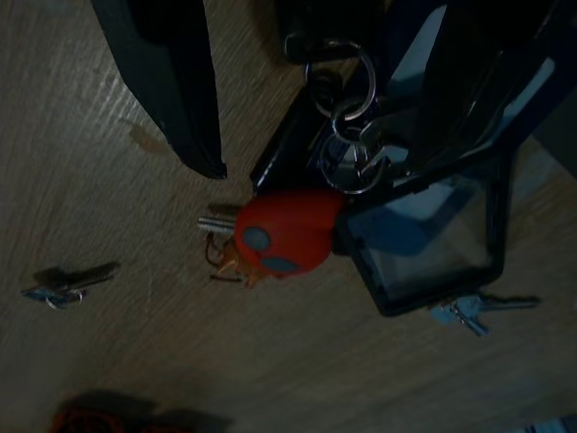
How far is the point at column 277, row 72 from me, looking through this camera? Around 13.8 cm.
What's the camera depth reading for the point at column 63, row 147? Around 15.8 cm.
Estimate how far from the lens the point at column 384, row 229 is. Around 17.4 cm.
